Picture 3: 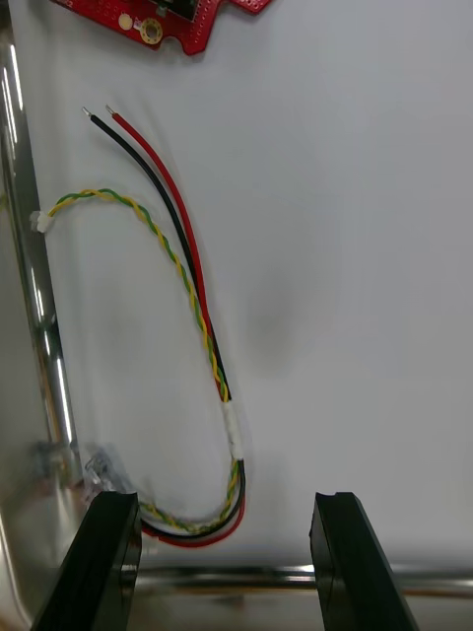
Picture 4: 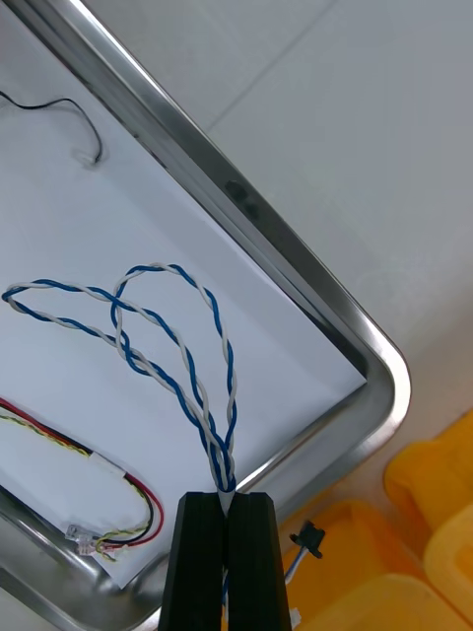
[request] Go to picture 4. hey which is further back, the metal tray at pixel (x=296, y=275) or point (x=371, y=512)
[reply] Point (x=371, y=512) is more distant.
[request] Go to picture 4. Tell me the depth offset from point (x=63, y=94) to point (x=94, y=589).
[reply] 53 mm more distance.
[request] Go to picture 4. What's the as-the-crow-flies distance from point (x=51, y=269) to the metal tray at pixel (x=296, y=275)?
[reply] roughly 133 mm
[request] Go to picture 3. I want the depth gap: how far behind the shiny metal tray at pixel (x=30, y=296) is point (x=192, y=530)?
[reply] 29 mm more distance.
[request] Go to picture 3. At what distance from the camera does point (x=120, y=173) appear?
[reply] I'd say 120 mm.
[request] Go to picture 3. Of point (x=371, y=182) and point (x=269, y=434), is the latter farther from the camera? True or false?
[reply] true
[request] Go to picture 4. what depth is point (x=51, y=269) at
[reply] About 214 mm from the camera.
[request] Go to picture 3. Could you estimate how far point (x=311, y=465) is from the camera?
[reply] Roughly 148 mm.
